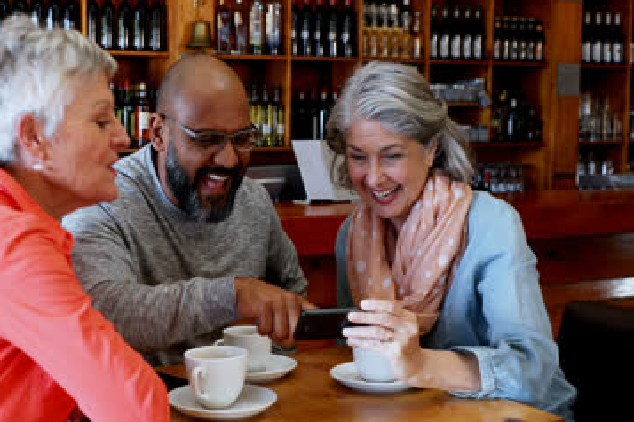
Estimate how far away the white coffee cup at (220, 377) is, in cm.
118.5
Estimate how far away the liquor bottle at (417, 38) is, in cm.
550.4
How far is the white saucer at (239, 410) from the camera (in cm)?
121.9
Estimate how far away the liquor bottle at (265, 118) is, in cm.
510.5
